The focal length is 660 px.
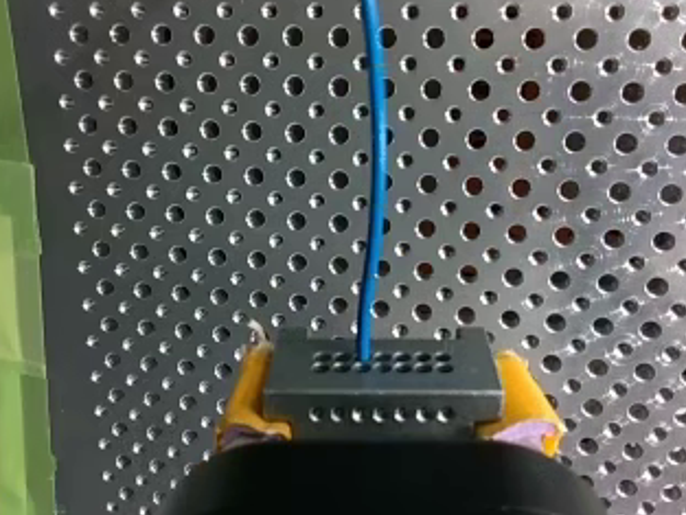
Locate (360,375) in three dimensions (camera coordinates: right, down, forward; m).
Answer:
(0.003, 0.021, 0.117)

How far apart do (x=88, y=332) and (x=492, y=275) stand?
0.682ft

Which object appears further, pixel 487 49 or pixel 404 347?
pixel 487 49

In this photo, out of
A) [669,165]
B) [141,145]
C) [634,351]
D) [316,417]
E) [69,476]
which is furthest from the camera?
[69,476]

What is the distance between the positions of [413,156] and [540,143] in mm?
54

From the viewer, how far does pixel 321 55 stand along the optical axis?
285 mm

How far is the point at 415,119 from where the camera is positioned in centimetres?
28.3

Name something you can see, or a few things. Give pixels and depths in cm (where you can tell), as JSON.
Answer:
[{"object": "dark grey connector", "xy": [384, 378], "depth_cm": 11.6}, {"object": "blue cable", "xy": [378, 158]}]

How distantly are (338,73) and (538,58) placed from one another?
8.3 centimetres

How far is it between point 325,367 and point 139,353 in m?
0.248

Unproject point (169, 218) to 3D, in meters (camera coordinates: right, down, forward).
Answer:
(-0.083, -0.019, 0.321)

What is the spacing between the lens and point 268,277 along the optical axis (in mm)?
318

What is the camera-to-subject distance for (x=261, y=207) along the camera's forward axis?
1.013ft

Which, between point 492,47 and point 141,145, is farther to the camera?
point 141,145

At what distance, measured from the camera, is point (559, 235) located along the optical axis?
0.943 ft

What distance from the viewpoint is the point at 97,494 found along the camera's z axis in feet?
1.231

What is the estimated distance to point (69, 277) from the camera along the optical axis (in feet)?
1.121

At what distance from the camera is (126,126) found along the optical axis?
0.317m
